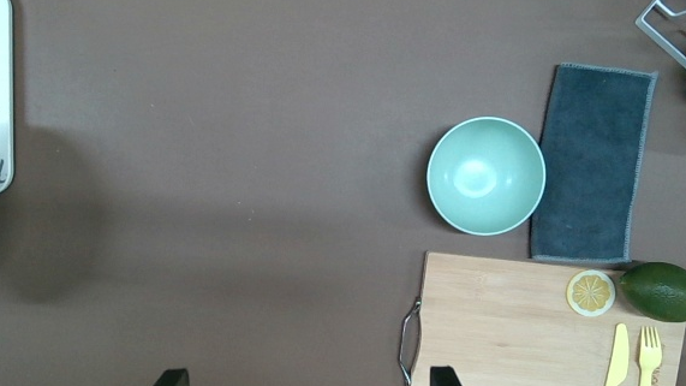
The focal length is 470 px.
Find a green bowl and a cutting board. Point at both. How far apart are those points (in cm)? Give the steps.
Green bowl: at (487, 174), depth ≈ 56.3 cm
Cutting board: at (529, 358), depth ≈ 58.0 cm
Gap across the image ≈ 23.6 cm
Depth gap = 58.0 − 56.3 = 1.7 cm
Straight-line distance = √(gap across the image² + depth gap²) = √(23.6² + 1.7²) = 23.7 cm
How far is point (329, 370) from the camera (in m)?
0.599
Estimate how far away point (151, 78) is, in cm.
57.6
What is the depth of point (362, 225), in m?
0.583
